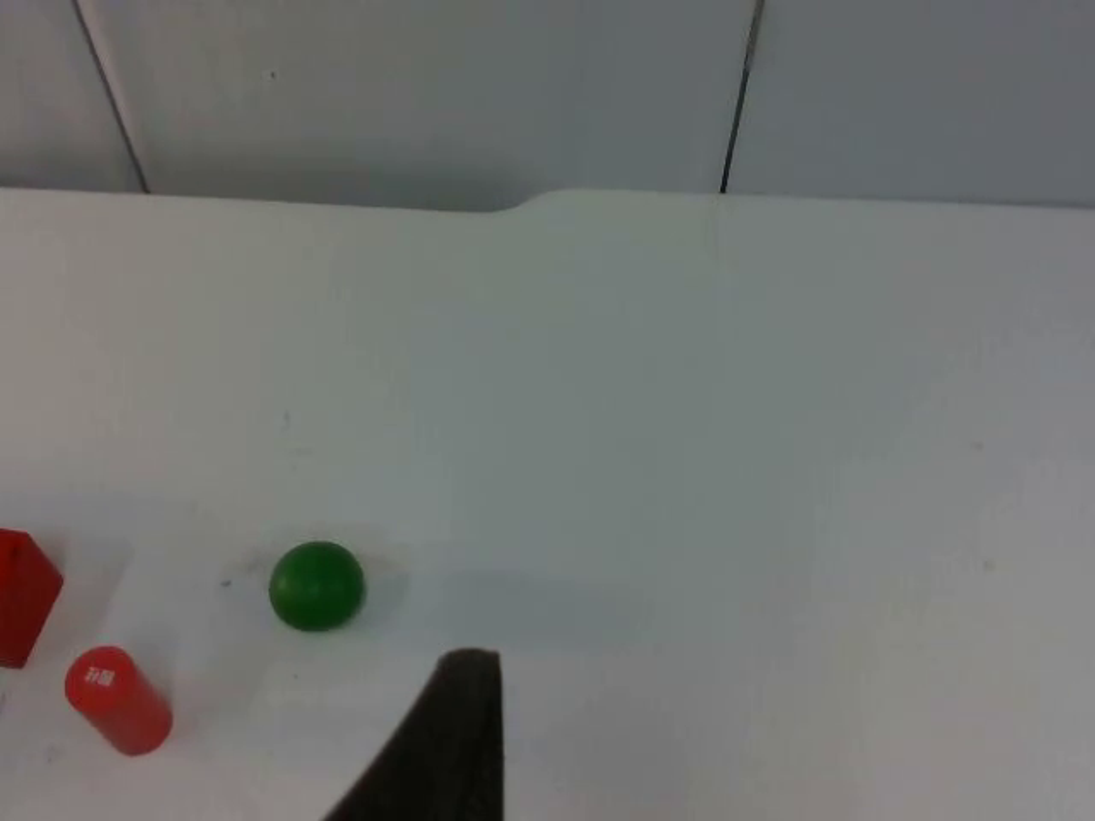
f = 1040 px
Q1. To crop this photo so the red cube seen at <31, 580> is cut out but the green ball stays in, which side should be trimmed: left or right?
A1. left

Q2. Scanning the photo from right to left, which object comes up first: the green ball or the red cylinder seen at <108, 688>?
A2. the green ball

